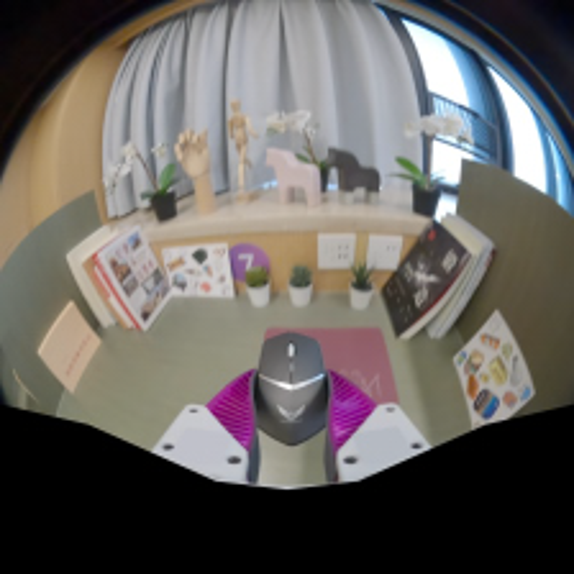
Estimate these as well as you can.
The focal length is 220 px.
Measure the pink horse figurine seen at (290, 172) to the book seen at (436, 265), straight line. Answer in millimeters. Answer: 401 millimeters or so.
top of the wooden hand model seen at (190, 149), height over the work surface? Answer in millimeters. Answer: It reaches 439 millimeters.
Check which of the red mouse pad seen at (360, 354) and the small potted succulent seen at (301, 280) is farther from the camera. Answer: The more distant is the small potted succulent.
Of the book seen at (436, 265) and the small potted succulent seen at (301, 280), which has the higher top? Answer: It's the book.
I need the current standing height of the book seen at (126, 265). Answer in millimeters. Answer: Its top is 228 millimeters up.
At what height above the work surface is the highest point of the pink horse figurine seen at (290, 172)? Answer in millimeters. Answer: Its top is 346 millimeters up.
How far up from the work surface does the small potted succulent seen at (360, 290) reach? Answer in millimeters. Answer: Its top is 100 millimeters up.
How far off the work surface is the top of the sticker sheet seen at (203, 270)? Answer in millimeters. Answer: It reaches 135 millimeters.
